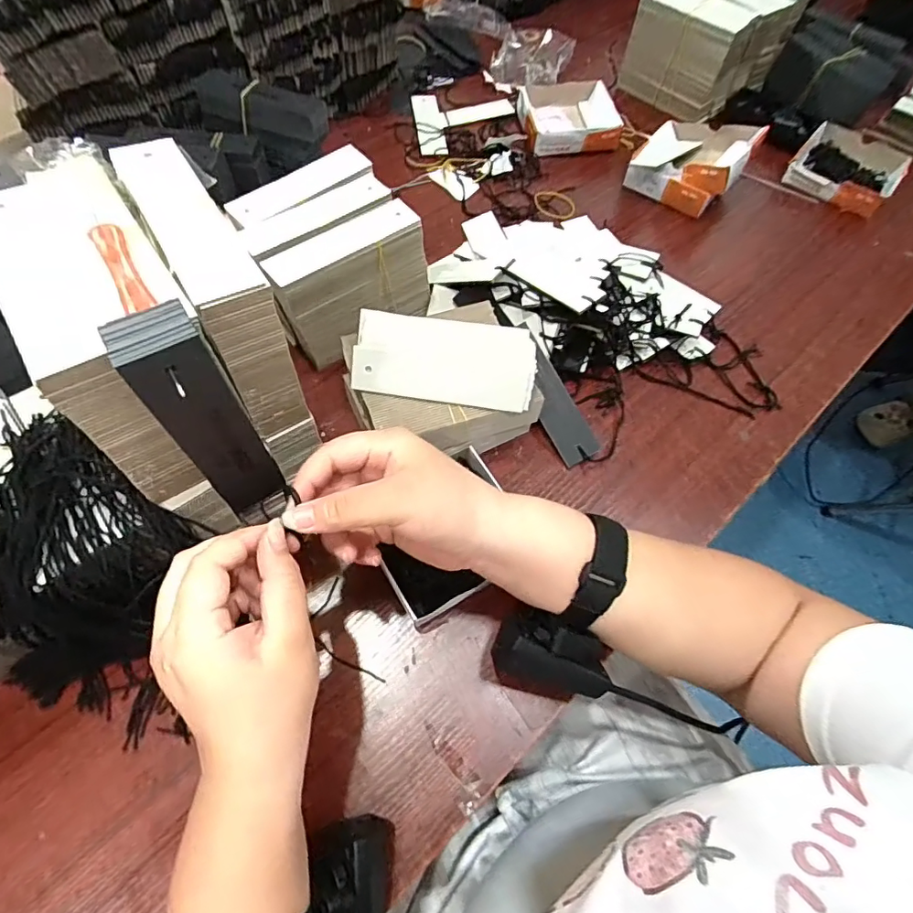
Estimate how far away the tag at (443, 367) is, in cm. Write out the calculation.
Edges: (353, 350), (535, 373)
True size ≈ 13.6 cm
Size in the image = √((535 - 353)² + (373 - 350)²) = 183 px
Focal length ≈ 520 px
Depth = focal length · true size / size in the image = 520 · 13.6 / 183 = 38.6 cm
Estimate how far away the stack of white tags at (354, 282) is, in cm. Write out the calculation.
Edges: (278, 309), (423, 240)
True size ≈ 13.9 cm
Size in the image = √((423 - 278)² + (309 - 240)²) = 161 px
Depth = focal length · true size / size in the image = 520 · 13.9 / 161 = 44.9 cm
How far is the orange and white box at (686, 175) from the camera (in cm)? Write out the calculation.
Edges: (735, 124), (693, 218)
True size ≈ 12.3 cm
Size in the image = √((735 - 693)² + (218 - 124)²) = 103 px
Depth = focal length · true size / size in the image = 520 · 12.3 / 103 = 62.1 cm
